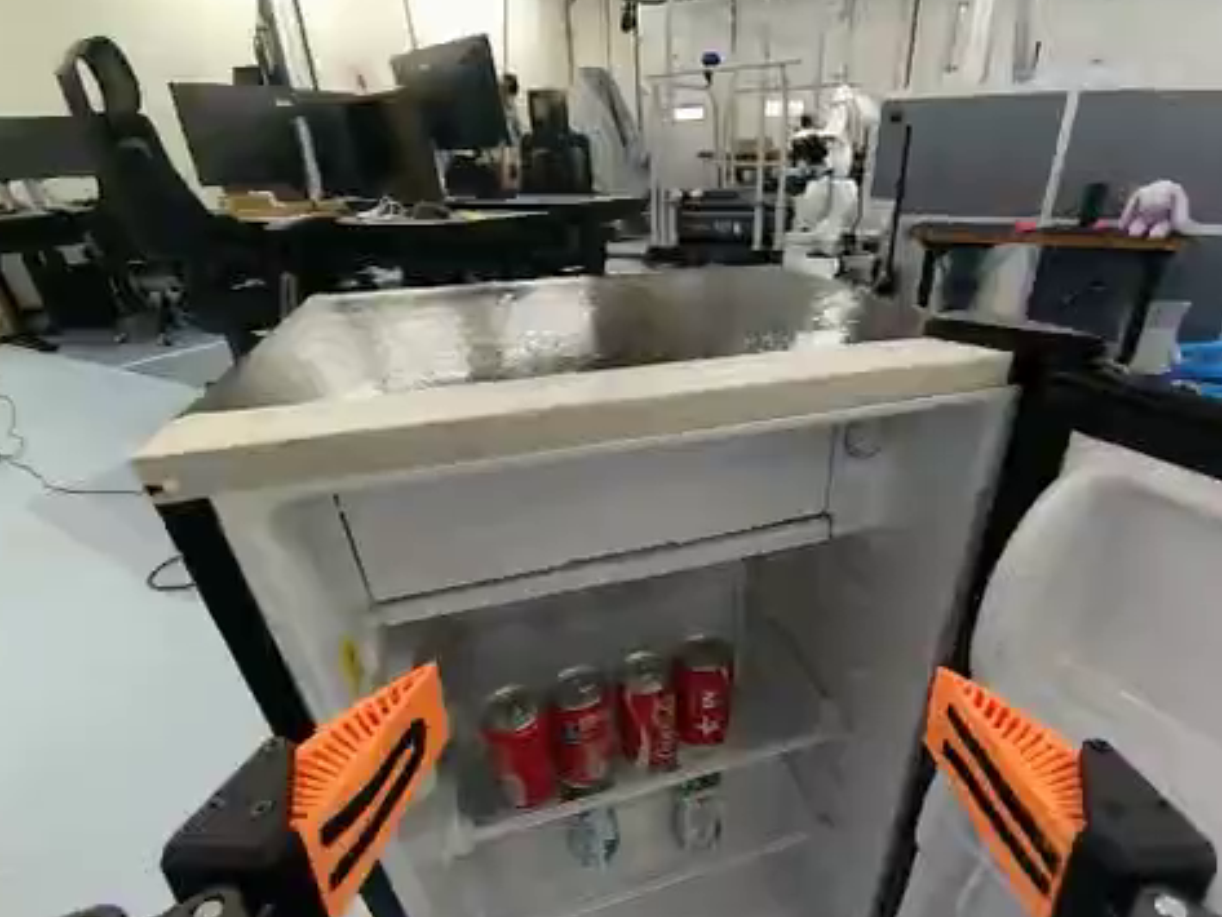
Query: Quick one: is the red aluminium drink can located at (512,721) under 0.1 meters wide?
A) No
B) Yes
Result: B
Query: If you stretched a string from the fridge located at (1207,546) straight to the red aluminium drink can located at (512,721), how long would it be?
A) 0.958 meters
B) 0.483 meters
Result: B
Query: Length of the red aluminium drink can located at (512,721)?
A) 0.346 meters
B) 0.062 meters
C) 0.195 meters
D) 0.110 meters
Result: D
Query: distance camera the fridge located at (1207,546)
A) 0.301 meters
B) 0.122 meters
C) 0.192 meters
Result: A
